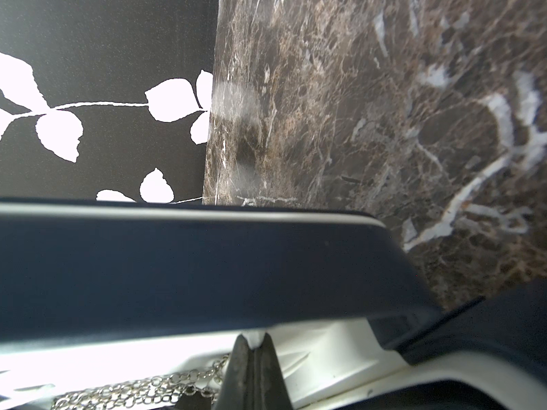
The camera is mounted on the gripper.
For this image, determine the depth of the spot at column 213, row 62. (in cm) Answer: about 40.5 cm
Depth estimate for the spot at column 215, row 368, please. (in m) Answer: about 0.121 m
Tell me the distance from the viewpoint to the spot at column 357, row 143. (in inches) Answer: about 6.4 in
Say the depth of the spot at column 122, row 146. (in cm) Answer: about 42.0 cm
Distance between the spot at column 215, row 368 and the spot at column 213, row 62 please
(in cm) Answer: about 43.5 cm
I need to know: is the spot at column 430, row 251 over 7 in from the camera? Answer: no
